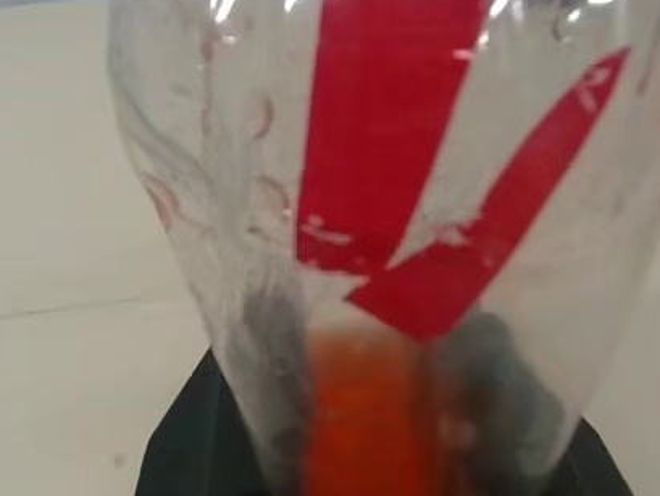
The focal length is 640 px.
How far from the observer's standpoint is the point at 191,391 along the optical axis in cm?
7.0

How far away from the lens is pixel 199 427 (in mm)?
66

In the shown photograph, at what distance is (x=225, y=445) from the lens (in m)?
0.06

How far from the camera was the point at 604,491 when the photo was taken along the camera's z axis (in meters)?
0.07

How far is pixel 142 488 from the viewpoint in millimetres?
61
